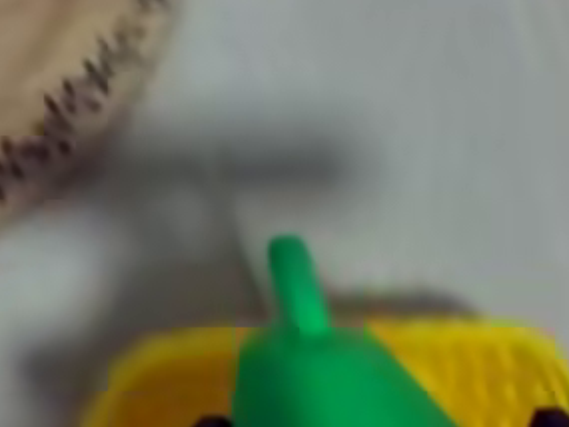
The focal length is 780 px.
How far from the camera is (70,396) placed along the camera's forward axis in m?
0.338

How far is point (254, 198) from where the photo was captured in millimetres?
369

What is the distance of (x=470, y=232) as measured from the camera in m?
0.401

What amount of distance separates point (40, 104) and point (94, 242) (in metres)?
0.066

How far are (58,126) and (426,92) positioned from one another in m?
0.187

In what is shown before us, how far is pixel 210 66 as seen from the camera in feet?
1.198

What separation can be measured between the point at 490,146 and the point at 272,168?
0.400ft

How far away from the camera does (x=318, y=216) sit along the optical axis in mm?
377

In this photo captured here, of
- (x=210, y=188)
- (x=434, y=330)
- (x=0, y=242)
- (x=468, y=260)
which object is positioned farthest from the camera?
(x=468, y=260)

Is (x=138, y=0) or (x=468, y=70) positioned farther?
(x=468, y=70)

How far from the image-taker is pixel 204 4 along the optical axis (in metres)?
0.365

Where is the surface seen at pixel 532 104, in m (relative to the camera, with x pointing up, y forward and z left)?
(0.062, 0.415, -0.137)

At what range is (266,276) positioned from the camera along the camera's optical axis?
36.8 centimetres

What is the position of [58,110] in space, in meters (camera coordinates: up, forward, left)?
(0.045, 0.331, 0.100)

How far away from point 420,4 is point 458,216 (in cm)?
11.5

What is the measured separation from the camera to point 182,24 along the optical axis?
362mm

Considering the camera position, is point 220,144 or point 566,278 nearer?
point 220,144

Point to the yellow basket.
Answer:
(494, 370)
